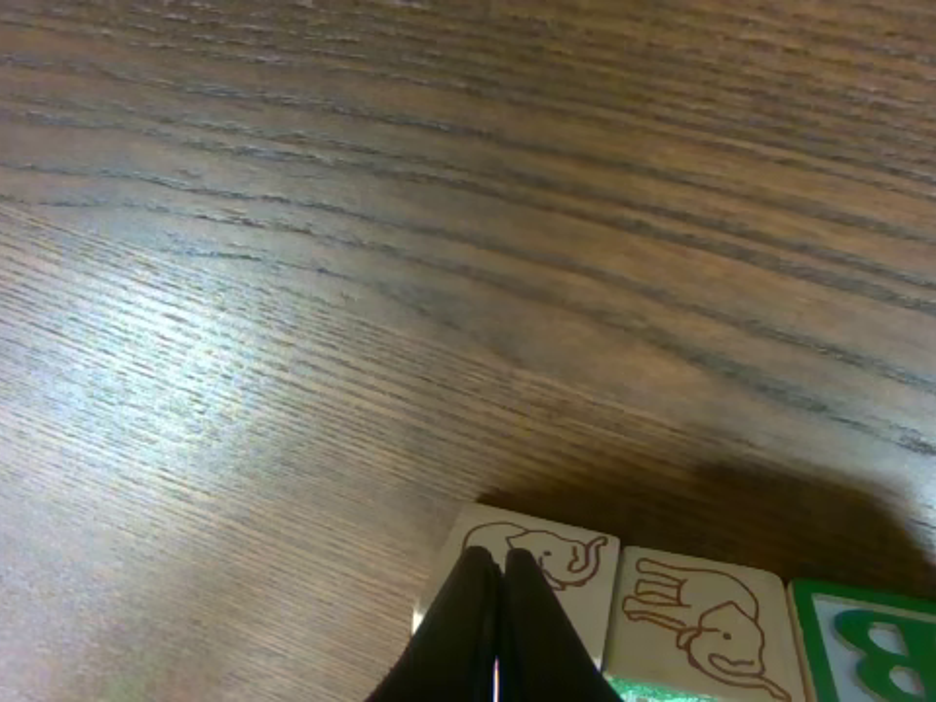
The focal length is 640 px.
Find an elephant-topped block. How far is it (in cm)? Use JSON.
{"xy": [701, 636], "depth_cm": 10.1}
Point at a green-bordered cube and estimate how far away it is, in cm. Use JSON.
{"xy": [896, 650], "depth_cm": 9.8}
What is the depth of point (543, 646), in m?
0.064
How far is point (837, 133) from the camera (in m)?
0.086
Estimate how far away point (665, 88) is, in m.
0.090
